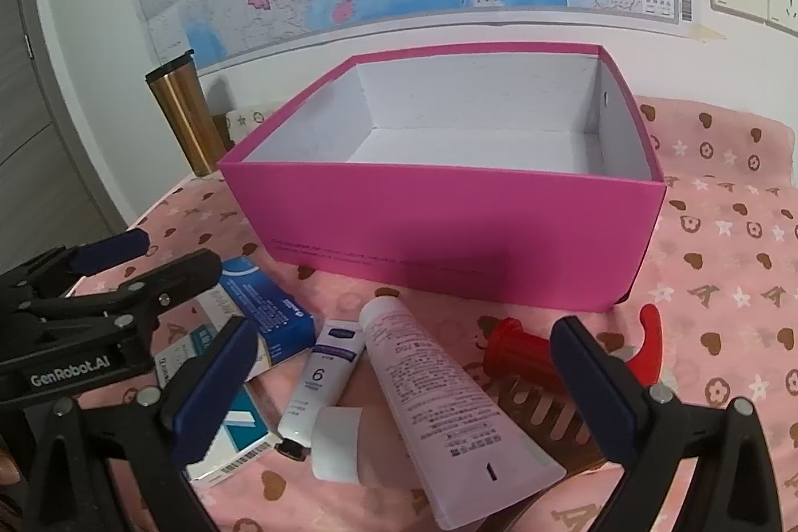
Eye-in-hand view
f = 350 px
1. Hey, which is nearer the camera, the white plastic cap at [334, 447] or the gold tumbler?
The white plastic cap
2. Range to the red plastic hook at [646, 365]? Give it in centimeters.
12.7 cm
